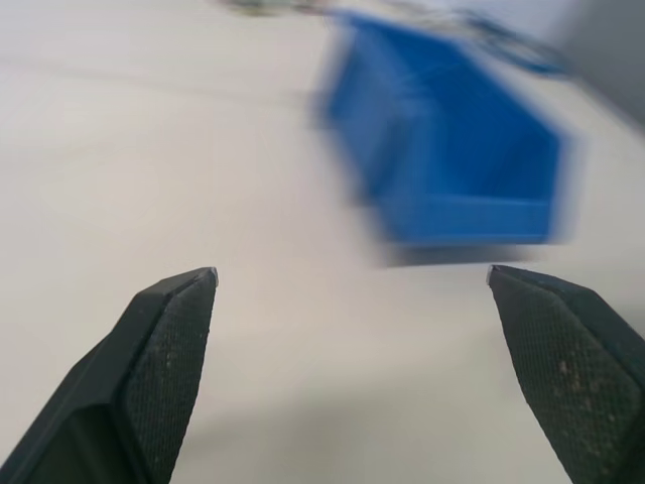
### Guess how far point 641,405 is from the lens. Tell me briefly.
The camera's distance to point 641,405 comes out to 2.2 inches.

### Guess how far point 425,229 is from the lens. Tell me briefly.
The camera's distance to point 425,229 comes out to 9.3 inches.

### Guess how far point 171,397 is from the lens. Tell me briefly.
The camera's distance to point 171,397 comes out to 2.8 inches.

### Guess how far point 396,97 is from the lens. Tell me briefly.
The camera's distance to point 396,97 comes out to 9.4 inches.

